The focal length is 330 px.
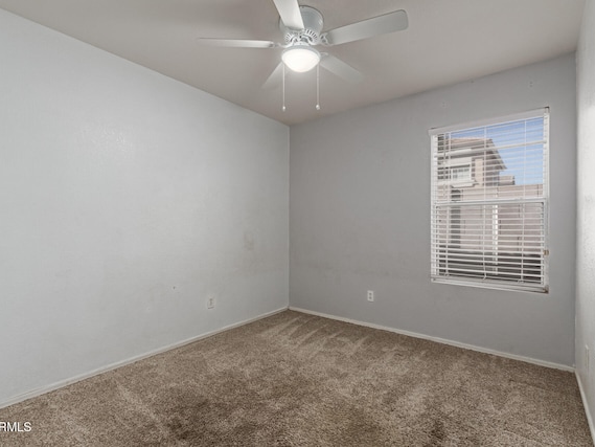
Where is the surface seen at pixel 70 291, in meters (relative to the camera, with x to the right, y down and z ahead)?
(-1.67, 0.50, 2.39)

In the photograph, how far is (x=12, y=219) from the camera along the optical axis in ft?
6.93

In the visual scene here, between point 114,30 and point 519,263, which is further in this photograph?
point 519,263

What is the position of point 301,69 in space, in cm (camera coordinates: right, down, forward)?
(3, -101, 217)

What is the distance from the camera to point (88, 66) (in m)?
2.48

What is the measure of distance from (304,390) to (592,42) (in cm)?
270

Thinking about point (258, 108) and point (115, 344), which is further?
point (258, 108)

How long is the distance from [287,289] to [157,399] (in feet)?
7.97

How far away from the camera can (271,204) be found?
13.8ft

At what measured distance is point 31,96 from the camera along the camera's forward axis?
2.19m

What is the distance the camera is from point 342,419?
199 centimetres

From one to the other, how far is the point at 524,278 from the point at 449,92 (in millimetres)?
1847

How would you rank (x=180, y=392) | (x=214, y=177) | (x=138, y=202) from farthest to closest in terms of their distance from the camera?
(x=214, y=177) → (x=138, y=202) → (x=180, y=392)

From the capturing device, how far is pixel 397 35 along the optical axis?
234 cm

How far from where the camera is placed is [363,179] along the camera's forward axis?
3807 mm

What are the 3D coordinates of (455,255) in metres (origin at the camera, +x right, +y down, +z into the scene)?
(1.54, 0.32, 3.23)

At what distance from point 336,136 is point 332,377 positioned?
2705 millimetres

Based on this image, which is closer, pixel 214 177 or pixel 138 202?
pixel 138 202

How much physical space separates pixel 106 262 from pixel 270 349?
5.28 feet

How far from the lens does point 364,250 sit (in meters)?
3.81

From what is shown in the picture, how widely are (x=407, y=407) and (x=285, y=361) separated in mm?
1051

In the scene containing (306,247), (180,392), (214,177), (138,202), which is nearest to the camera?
(180,392)

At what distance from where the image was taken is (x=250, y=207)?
3.93 metres
